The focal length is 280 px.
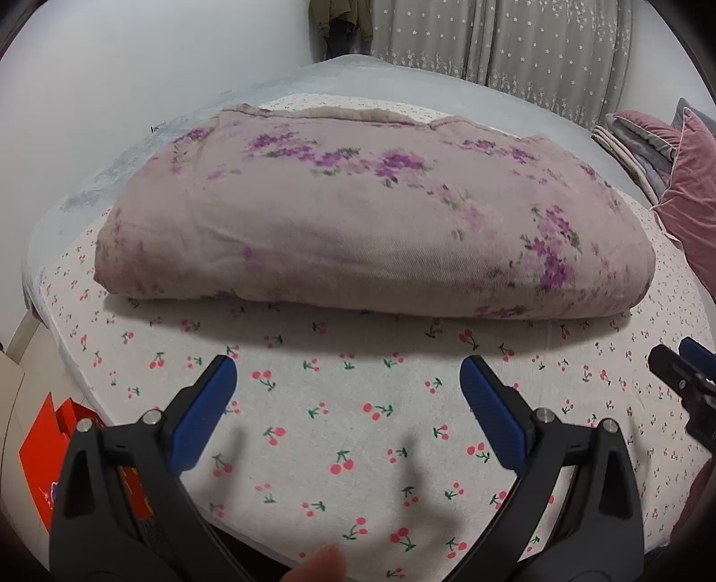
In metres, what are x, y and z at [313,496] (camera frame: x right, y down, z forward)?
(-0.019, 0.123, 0.123)

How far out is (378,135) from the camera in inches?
8.85

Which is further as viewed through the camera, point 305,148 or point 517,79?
point 517,79

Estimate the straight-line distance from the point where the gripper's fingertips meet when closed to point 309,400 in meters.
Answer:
0.056

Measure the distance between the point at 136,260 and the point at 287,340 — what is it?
124 millimetres

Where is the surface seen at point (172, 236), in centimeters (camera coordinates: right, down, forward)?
(-11.2, -3.0, 14.9)

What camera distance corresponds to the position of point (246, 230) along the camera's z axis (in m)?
0.148

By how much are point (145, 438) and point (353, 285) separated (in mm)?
120

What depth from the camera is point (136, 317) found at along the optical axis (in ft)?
0.622

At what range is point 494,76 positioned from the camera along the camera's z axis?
1397 millimetres

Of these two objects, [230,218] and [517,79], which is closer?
[230,218]

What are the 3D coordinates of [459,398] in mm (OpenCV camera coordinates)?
(76, 78, 164)

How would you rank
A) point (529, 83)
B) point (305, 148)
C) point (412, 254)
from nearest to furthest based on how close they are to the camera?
point (412, 254)
point (305, 148)
point (529, 83)

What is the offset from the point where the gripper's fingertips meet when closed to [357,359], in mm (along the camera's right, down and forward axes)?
(8, 17, 51)

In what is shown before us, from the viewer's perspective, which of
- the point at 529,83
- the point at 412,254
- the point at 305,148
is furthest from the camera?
the point at 529,83

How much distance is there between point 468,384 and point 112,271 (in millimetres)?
240

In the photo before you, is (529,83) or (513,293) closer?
(513,293)

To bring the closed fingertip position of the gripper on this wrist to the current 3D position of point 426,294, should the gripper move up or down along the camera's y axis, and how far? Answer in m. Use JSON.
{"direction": "up", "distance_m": 0.029}

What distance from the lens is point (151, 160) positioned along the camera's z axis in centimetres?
19.0

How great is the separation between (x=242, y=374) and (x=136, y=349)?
0.100m

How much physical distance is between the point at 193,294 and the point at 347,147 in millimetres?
159

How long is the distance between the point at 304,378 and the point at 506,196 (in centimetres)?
19.2

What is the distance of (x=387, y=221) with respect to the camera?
14.7cm

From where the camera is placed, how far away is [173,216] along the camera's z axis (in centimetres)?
15.1

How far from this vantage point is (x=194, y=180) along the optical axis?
0.563 feet

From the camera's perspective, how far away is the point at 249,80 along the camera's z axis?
1182mm

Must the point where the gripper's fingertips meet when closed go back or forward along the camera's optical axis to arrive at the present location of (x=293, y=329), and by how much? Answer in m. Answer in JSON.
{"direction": "forward", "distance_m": 0.064}
